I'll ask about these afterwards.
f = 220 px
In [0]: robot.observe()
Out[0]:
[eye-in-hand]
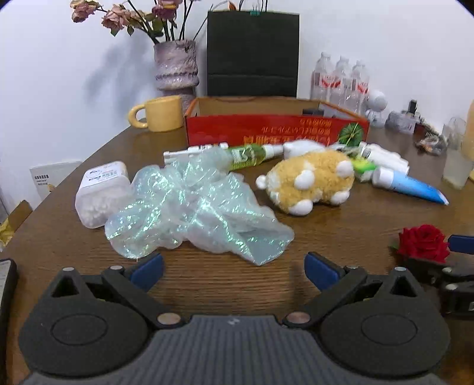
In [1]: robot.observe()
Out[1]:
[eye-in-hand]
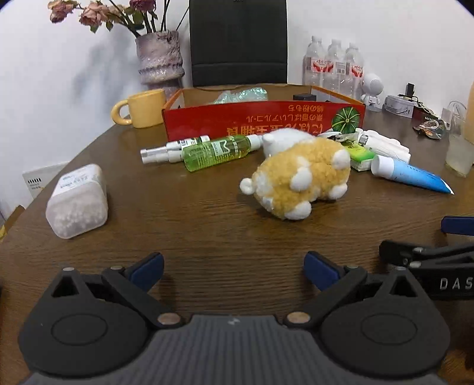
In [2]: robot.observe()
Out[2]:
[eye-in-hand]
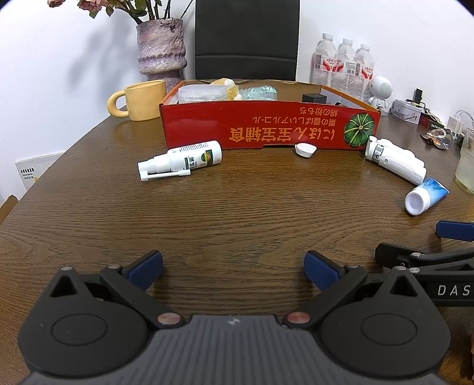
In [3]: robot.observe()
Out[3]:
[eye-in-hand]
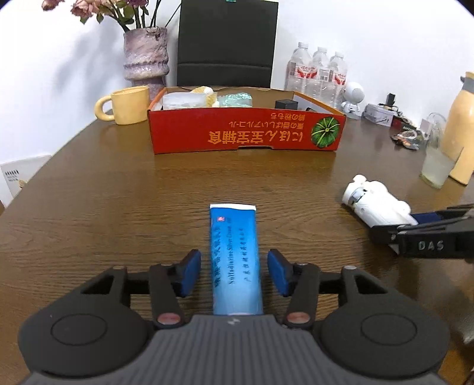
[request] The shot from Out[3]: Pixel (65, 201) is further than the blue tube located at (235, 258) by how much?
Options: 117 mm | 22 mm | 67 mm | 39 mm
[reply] 67 mm
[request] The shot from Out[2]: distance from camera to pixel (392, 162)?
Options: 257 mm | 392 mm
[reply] 257 mm
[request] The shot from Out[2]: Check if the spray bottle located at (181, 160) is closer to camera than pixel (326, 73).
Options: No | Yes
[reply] Yes
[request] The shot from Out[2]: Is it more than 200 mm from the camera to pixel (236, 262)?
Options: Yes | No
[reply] No
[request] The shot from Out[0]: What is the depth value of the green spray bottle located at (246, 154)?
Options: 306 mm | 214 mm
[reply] 306 mm
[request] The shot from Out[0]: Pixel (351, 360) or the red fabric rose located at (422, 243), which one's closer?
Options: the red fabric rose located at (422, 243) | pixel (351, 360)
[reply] pixel (351, 360)
